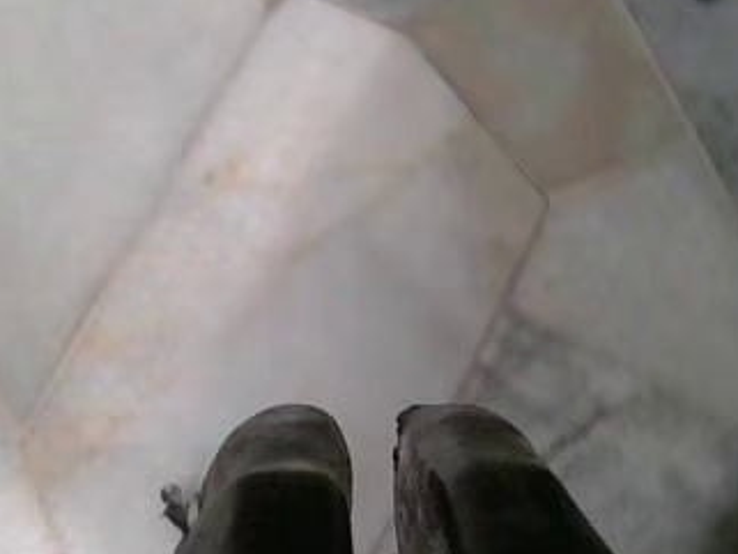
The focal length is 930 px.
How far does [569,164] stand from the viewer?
677mm

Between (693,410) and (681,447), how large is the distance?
0.028 meters

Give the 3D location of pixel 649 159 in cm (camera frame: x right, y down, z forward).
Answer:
(20.0, -8.2, 68.5)

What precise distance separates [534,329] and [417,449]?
595 millimetres

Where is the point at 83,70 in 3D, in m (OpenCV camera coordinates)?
(-0.194, -0.140, 0.641)

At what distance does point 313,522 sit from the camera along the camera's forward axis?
69mm

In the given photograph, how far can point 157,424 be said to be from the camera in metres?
0.631

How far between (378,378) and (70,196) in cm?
24.6

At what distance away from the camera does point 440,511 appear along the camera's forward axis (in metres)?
0.074

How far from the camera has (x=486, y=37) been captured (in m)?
0.676

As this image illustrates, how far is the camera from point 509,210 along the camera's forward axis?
2.200 feet

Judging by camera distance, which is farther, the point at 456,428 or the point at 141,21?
the point at 141,21

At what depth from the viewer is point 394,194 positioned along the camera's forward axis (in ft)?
2.173

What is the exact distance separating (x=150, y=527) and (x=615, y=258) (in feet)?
1.245

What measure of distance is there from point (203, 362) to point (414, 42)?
267 mm

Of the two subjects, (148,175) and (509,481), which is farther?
(148,175)

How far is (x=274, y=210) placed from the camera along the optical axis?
0.652 metres

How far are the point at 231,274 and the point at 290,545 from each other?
1.925ft

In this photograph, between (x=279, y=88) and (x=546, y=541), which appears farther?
(x=279, y=88)

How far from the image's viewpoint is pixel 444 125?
0.669 metres

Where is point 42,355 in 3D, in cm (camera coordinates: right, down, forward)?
(-22.4, 5.4, 62.5)
